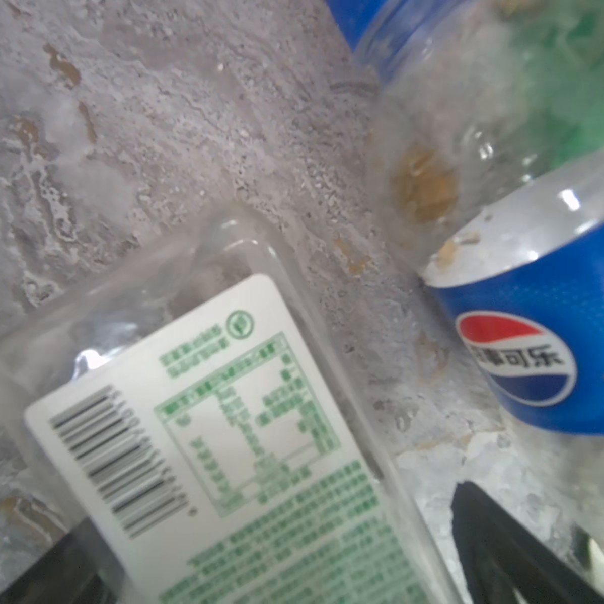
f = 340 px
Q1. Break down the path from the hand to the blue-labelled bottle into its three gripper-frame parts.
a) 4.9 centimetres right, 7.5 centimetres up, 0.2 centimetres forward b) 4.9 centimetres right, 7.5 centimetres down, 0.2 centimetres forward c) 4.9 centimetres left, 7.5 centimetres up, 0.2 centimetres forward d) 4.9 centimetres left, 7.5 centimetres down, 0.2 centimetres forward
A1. a) 4.9 centimetres right, 7.5 centimetres up, 0.2 centimetres forward

